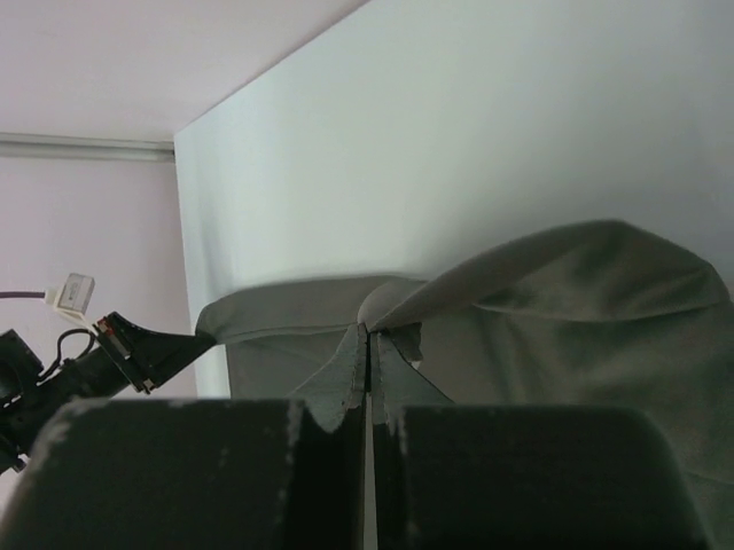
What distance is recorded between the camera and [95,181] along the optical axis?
2.248 ft

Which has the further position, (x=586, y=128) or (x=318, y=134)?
(x=318, y=134)

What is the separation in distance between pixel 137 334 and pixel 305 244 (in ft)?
0.760

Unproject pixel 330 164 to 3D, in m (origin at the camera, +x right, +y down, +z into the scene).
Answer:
(-0.046, -0.107, 0.401)

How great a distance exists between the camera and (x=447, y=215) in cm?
29.5

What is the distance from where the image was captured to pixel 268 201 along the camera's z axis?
0.510 metres

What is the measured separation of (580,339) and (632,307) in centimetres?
3.2

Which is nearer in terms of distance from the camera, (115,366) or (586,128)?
(586,128)

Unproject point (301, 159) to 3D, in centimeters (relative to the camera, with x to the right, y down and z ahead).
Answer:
(-8.2, -12.3, 44.2)

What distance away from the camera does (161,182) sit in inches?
29.38

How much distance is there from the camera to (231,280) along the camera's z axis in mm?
638

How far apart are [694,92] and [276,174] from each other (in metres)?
0.400

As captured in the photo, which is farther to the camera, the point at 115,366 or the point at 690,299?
the point at 115,366

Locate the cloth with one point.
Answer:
[551,275]

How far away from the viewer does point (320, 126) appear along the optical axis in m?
0.407

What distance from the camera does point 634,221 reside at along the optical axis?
20.4 centimetres

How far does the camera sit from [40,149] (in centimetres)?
61.1
